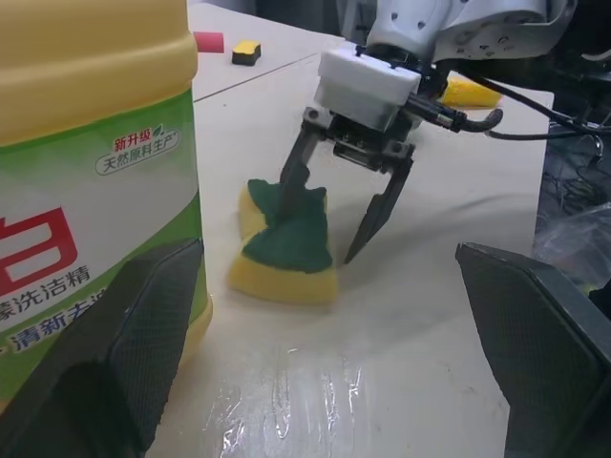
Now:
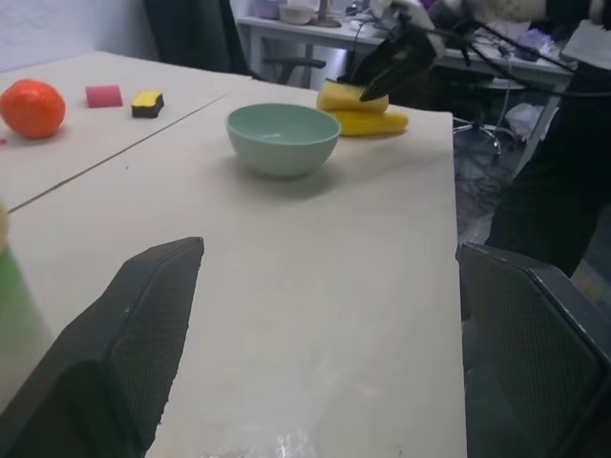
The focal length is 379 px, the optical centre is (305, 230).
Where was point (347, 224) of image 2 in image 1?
[423, 183]
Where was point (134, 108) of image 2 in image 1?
[234, 54]
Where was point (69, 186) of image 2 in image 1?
hidden
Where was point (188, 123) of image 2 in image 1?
[281, 74]
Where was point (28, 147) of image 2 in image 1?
hidden
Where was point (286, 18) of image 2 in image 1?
out of view
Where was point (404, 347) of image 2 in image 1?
hidden
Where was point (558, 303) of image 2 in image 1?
on the gripper
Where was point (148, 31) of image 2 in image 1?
out of view
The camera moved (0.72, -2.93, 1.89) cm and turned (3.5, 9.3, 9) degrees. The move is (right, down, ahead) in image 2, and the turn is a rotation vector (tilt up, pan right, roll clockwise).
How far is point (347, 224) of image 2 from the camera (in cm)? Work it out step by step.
Match in image 1: (423, 183)
Lens distortion: small
Corrected for the turn = (423, 183) rotated by (-3.5, -9.3, -9) degrees = (351, 195)
Shift in y = 195 − 224 = -29 px
Pixels from centre = 195 − 230 = -35 px
Depth = (focal length × move down − pixels from centre × move ahead) / shift = (379 × (-2.93) − (-35) × 1.89) / (-29) = (-1110.47 − (-66.15)) / (-29) = -1044.32 / (-29) = 36.0 cm
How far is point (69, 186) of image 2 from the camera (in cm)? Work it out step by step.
Match in image 1: hidden, so can't triangulate
Depth by eye ≈ 36.5 cm
